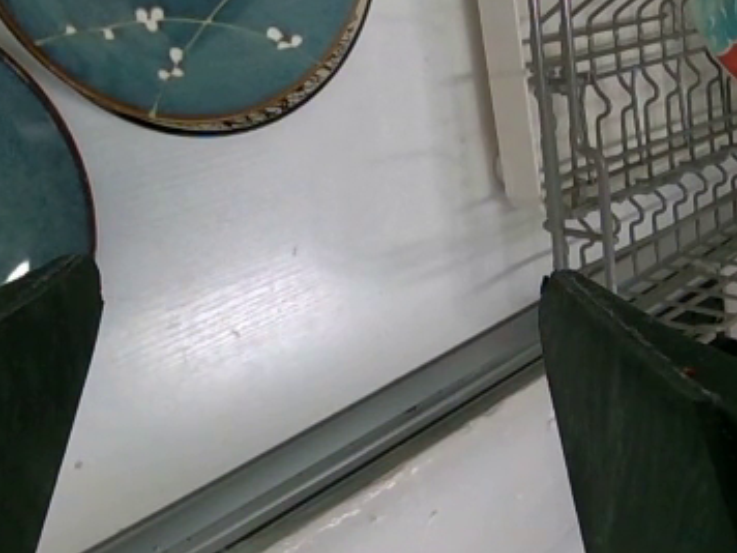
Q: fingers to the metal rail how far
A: About 15.2 inches.
